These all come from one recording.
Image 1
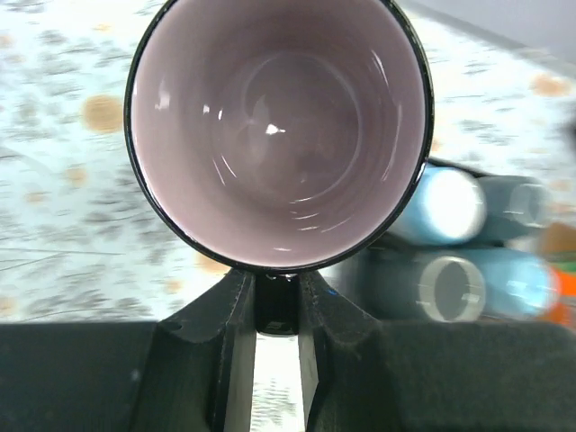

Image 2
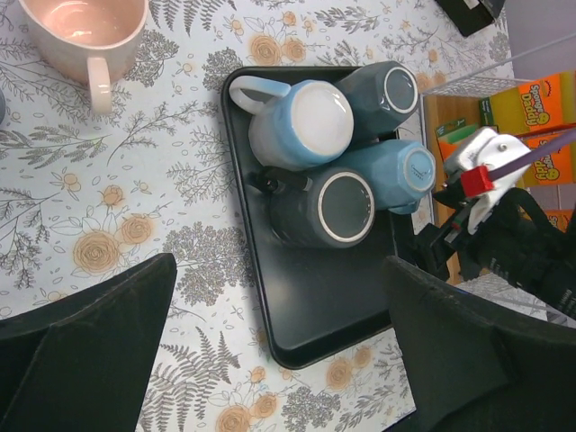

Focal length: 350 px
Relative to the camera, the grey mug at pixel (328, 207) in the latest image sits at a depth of 0.35 m.
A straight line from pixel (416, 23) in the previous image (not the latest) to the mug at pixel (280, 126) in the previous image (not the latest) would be 0.46 m long.
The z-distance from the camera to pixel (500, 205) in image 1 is 0.37 m.
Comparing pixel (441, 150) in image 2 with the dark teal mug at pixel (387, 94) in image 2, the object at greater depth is pixel (441, 150) in image 2.
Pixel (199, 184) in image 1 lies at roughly 0.12 m from the camera.
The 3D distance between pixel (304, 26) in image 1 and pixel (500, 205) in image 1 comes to 0.34 m.
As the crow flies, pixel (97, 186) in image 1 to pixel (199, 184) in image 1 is 0.27 m.
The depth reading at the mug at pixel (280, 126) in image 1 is 0.14 m.
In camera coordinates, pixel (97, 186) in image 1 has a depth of 0.34 m.
